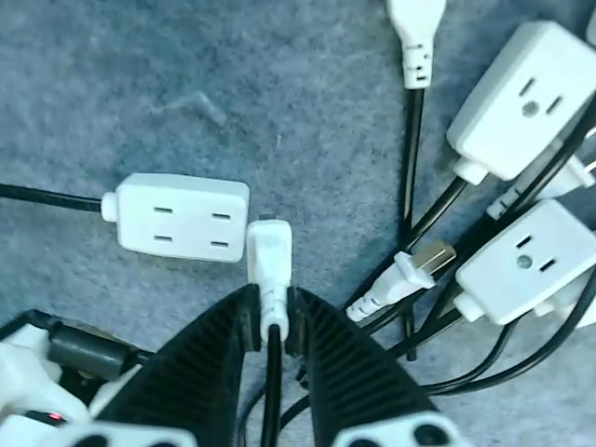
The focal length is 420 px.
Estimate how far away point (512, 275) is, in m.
0.160
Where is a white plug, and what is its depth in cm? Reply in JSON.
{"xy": [271, 250], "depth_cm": 13.5}
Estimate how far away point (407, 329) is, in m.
0.194
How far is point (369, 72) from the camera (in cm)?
15.6
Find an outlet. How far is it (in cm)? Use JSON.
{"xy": [177, 215], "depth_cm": 15.9}
